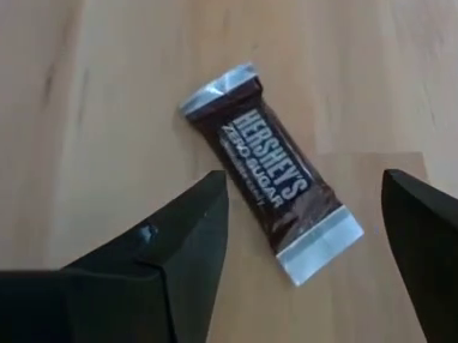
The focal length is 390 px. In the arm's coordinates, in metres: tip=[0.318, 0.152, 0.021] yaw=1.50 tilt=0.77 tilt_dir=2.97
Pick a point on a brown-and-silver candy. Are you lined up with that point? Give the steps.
Brown-and-silver candy: pixel (270, 172)
Where the gripper would land if lowered straight down: (302, 209)
Offset right in the picture: about -0.011 m
Offset up in the picture: about 0.012 m
Picture right, in the arm's axes = (cos(yaw), sin(yaw)) = (cos(1.50), sin(1.50)) = (0.071, 0.997)
Picture up, in the arm's axes = (-sin(yaw), cos(yaw)) = (-0.997, 0.071)
Move = offset right * picture right + offset up * picture up = -0.011 * (0.071, 0.997) + 0.012 * (-0.997, 0.071) = (-0.013, -0.010) m
Target = tip + move = (0.318, 0.152) + (-0.013, -0.010) = (0.305, 0.142) m
Length of the move = sqrt((-0.013)^2 + (-0.010)^2) = 0.016 m
Lined up (within 0.02 m)? 0.016 < 0.02, so yes
